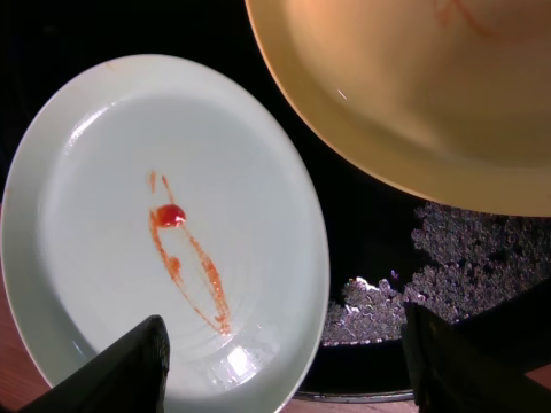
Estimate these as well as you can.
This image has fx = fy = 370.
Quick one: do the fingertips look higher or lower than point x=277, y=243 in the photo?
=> lower
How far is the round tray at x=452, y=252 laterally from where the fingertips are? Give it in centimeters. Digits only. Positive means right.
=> +6.9
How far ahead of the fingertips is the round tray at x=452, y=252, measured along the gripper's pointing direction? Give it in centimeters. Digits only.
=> 5.3
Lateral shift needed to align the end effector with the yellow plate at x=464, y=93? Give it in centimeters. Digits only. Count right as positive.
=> +6.5
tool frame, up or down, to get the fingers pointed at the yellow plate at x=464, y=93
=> up
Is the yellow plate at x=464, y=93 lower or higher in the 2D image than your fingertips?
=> higher
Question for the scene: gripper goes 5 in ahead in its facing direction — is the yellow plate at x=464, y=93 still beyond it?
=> no
